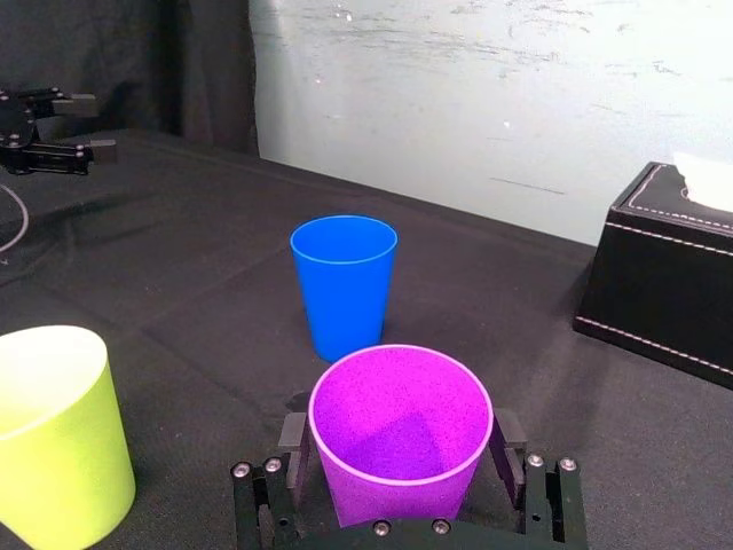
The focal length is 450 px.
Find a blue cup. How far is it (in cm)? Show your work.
Position in the image: (345, 285)
Opposite edges: (302, 294), (392, 276)
Span in pixels = √((392 - 302)² + (294 - 276)²) = 92 px
Physical span ≈ 5.5 cm
Distance from the camera = focal length × physical span / span in pixels = 450 × 5.5 / 92 = 26.9 cm
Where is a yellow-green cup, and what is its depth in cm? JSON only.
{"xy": [52, 440], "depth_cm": 15.2}
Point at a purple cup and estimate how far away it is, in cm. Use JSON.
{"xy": [400, 430], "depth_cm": 20.1}
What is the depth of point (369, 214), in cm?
49.7
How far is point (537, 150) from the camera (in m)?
0.677
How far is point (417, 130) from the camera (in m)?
0.792
